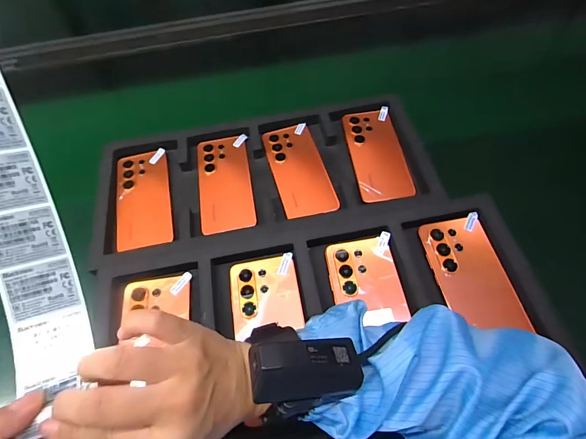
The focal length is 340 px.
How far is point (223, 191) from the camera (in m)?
0.505
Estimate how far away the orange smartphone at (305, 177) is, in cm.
51.4
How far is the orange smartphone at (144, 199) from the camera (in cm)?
50.1
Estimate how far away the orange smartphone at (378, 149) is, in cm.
52.0
